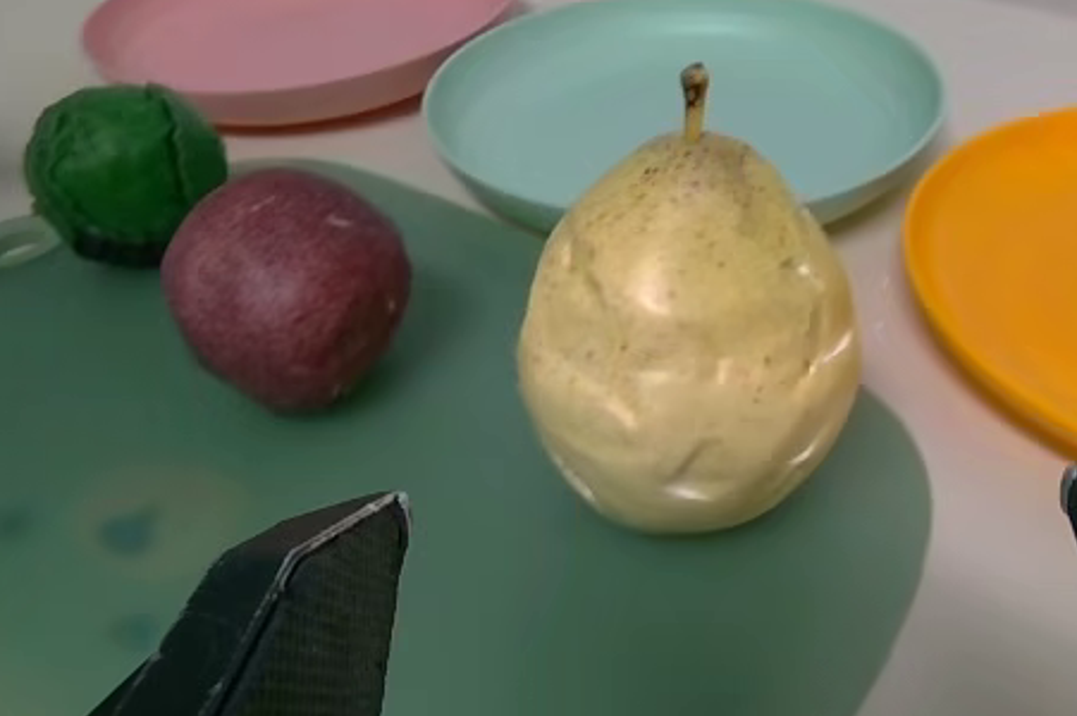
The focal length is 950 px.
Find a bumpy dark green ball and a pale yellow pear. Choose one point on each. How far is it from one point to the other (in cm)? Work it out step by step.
Bumpy dark green ball: at (122, 161), depth ≈ 27.7 cm
Pale yellow pear: at (691, 366), depth ≈ 17.4 cm
Offset in the image plane ≈ 17.8 cm
Depth offset = 27.7 - 17.4 = 10.3 cm
Straight-line distance = √(offset in the image plane² + depth offset²) = √(17.8² + 10.3²) = 20.6 cm
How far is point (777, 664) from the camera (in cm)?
19.7
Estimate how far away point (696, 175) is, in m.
0.18
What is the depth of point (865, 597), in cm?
20.9
